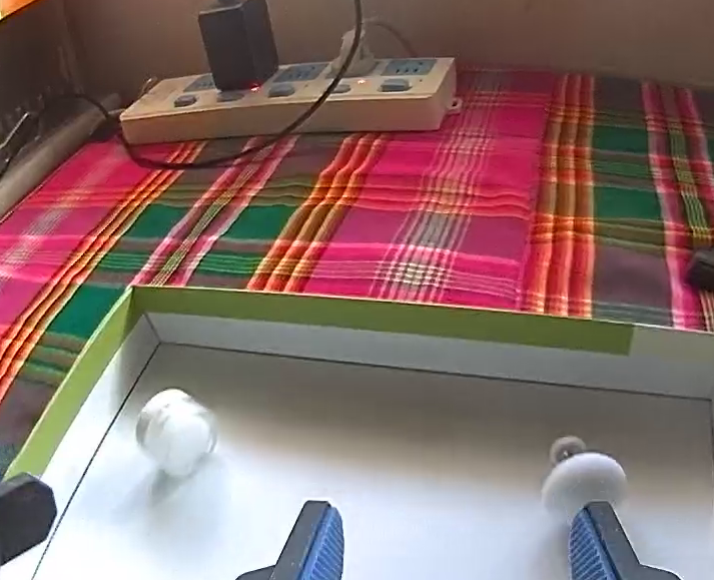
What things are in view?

Power strip, black adapter, cables, patterned cloth, shallow box, two whitish objects, gripper fingers.

Answer this for the image: point [467, 345] closer to the camera than point [337, 235]?

Yes.

Distance from camera to the plaid-covered counter at [417, 212]: does it exceed 500 millimeters?

No.

If I'm looking through this camera, how far away is point [344, 502]? In mm, please.

198

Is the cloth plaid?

Yes, it's plaid.

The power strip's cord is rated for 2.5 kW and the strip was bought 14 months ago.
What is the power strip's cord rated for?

2.5 kW.

Along the viewing direction, how far away is point [143, 65]? In mm, please.

554

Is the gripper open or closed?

Open.

